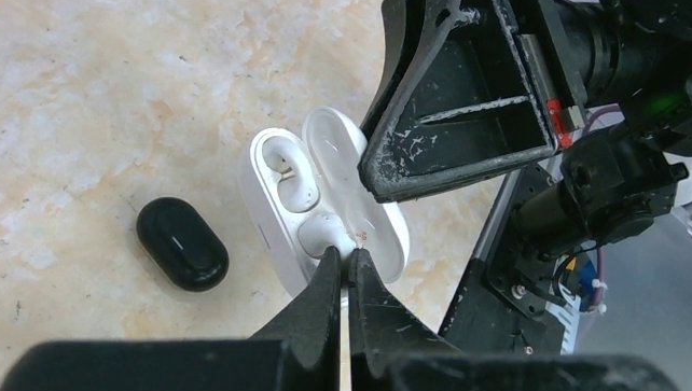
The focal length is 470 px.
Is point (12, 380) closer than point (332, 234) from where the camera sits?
Yes

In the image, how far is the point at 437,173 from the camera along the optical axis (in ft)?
0.55

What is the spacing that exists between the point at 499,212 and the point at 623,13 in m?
0.28

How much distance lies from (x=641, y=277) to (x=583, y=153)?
0.26 metres

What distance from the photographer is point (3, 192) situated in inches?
10.73

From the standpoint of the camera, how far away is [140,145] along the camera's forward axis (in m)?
0.33

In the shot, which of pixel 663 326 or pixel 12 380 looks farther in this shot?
pixel 663 326

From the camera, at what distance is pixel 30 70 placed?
315mm

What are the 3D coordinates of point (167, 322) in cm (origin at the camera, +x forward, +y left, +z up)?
(28.3, 10.9, -7.8)

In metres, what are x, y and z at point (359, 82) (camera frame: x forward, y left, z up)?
(0.476, -0.014, 0.115)

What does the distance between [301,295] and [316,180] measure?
0.211ft

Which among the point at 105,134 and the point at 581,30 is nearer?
the point at 581,30

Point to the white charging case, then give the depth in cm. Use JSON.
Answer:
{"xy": [263, 217], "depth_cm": 16.0}

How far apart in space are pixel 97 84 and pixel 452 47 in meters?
0.27

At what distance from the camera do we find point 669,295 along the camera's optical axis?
1.845 feet

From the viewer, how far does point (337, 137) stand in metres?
0.16

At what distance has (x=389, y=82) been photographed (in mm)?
197

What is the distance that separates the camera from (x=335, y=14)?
1.678 feet
